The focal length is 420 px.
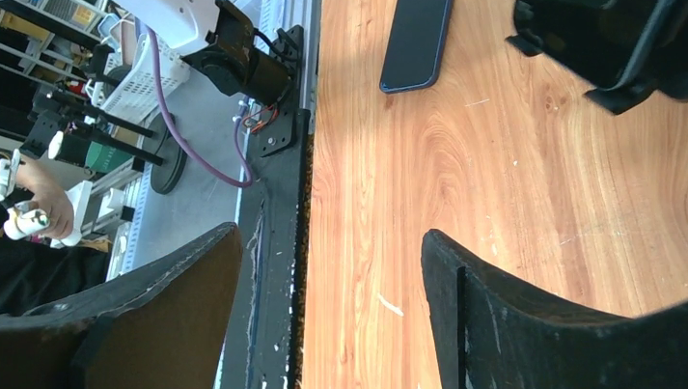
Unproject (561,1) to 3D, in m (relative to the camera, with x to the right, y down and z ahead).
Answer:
(0.099, -0.088, 0.184)

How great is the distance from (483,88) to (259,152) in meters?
0.323

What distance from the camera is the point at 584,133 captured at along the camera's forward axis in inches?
11.71

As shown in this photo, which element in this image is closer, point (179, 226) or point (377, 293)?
point (377, 293)

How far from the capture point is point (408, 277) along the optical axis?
0.366 m

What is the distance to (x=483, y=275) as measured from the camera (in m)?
0.095

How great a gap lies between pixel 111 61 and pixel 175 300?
0.954 meters

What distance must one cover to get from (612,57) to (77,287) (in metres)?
1.205

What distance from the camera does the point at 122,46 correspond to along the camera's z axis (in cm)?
92.9

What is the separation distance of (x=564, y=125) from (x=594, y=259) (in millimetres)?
102

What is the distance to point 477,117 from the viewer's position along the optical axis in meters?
0.362

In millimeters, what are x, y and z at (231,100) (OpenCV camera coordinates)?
(-191, -159, 697)

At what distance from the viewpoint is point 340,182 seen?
18.13 inches

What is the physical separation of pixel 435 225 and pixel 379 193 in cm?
7.5

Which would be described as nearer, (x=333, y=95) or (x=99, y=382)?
(x=99, y=382)

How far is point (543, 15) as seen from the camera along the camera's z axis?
0.194 m

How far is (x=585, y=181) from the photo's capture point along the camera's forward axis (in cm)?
28.8

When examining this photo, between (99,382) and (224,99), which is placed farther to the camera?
(224,99)

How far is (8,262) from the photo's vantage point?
1.011 metres

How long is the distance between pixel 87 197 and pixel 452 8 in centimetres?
98.8

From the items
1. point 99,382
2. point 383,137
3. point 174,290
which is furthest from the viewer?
point 383,137

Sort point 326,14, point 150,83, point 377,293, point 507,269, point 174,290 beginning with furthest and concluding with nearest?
1. point 150,83
2. point 326,14
3. point 377,293
4. point 507,269
5. point 174,290

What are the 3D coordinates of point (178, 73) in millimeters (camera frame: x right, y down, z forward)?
(-337, -247, 840)
